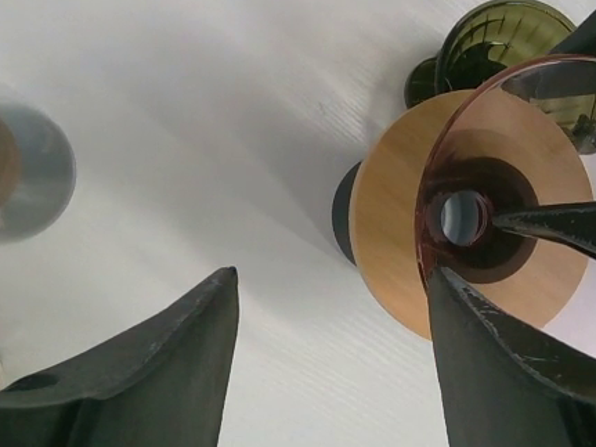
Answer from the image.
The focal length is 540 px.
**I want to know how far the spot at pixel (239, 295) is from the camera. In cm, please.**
37.5 cm

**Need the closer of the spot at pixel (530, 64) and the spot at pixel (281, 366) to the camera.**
the spot at pixel (530, 64)

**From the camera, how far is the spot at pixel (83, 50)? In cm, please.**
35.7 cm

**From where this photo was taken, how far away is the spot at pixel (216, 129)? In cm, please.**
36.9 cm

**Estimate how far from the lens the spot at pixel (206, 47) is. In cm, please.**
36.6 cm

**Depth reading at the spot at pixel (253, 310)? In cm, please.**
37.6 cm

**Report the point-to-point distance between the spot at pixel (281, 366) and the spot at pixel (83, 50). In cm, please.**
24.7 cm

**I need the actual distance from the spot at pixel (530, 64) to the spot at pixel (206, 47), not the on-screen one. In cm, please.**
23.6 cm

